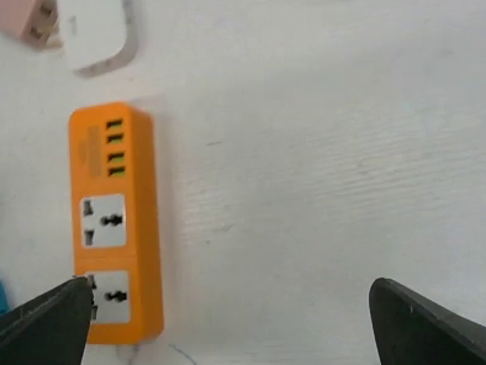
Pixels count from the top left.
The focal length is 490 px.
Horizontally speaking, does the orange power strip need to move left or right to be in the middle of the image?

Right

Is the orange power strip narrow enough to fit between fingers with a 0.03 meters opening? Write 1 for yes and 0 for no.

0

